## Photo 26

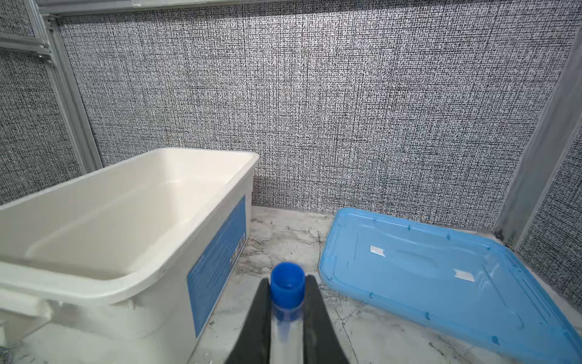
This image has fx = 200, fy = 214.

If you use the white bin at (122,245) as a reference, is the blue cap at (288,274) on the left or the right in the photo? Right
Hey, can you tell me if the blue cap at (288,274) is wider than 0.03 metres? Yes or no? No
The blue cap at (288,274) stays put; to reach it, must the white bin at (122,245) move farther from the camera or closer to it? Closer
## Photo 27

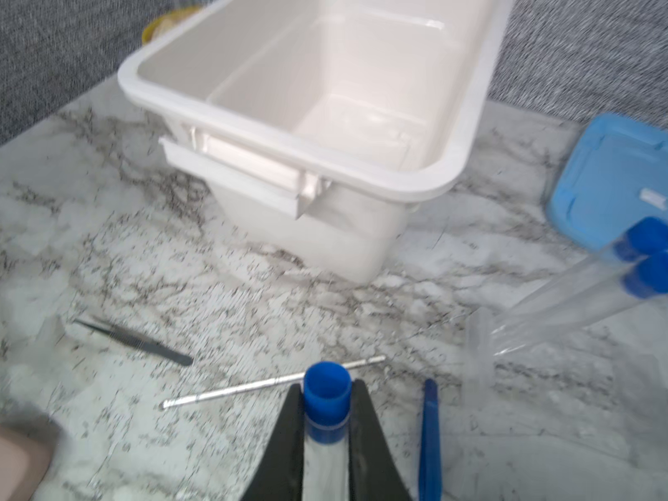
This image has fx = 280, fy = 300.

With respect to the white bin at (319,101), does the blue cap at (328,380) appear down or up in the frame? Down
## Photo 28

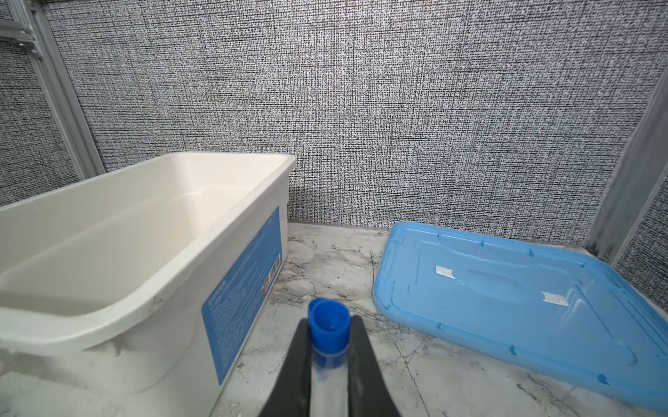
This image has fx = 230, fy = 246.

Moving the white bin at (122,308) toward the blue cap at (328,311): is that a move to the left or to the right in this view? Right
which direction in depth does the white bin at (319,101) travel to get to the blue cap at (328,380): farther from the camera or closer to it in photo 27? Closer
